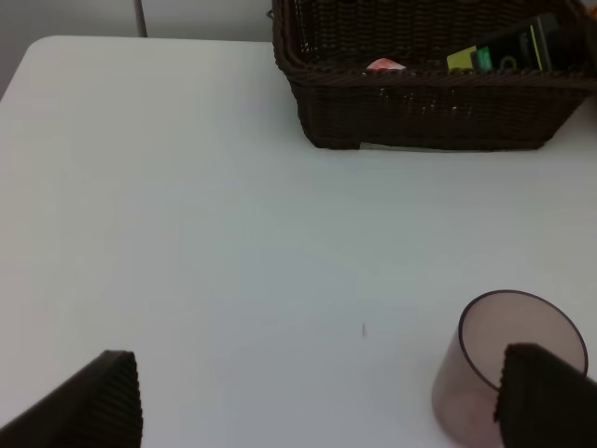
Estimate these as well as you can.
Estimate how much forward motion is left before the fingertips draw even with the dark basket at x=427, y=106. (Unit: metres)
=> Looks like 0.394 m.
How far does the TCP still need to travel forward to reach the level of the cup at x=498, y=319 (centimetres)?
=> The cup at x=498, y=319: 18.6 cm.
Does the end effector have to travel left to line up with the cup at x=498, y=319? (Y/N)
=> N
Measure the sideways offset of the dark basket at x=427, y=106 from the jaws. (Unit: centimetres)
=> Best guess: 10.7 cm to the right.
